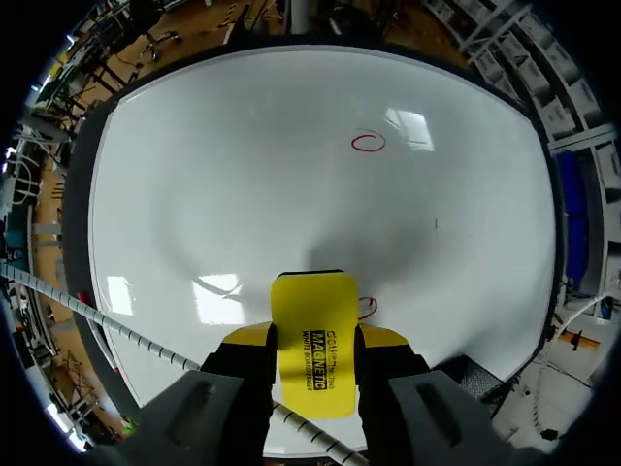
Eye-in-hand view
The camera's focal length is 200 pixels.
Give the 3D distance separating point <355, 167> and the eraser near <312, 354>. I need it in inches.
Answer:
It comes to 6.2 in.
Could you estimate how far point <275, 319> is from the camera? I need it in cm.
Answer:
It's about 9.8 cm away.
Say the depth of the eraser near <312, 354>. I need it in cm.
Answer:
It's 9.5 cm away.
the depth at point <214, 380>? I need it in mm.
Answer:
51 mm or so.
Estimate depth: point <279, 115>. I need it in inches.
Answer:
Depth: 6.9 in.
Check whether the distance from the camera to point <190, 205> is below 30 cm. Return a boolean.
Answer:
true
